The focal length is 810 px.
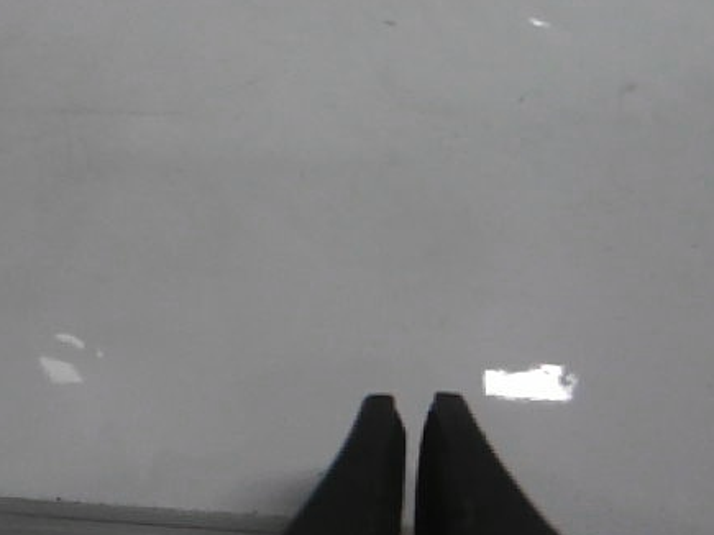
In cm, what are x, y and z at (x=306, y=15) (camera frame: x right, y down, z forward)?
(-1.0, -5.0, 15.9)

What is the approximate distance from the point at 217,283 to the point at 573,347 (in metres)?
0.067

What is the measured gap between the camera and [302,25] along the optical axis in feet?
0.522

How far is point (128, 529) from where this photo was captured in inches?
5.85

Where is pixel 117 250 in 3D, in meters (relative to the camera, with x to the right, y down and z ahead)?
(-0.045, -0.003, 0.157)

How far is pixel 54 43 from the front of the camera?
0.532ft

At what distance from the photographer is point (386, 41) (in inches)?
6.17

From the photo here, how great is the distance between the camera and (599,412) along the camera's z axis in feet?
0.473

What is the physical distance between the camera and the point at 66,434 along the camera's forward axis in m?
0.152

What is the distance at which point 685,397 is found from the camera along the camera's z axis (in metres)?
0.144

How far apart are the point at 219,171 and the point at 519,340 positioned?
65 millimetres

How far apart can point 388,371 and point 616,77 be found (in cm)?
7.1

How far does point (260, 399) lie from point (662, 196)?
0.084 meters

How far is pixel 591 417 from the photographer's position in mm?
144

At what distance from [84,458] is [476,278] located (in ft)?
0.253

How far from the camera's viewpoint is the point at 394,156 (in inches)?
6.04

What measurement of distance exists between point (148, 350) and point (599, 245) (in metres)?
0.086

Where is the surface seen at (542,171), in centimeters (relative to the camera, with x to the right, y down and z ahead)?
(3.5, -1.8, 15.0)
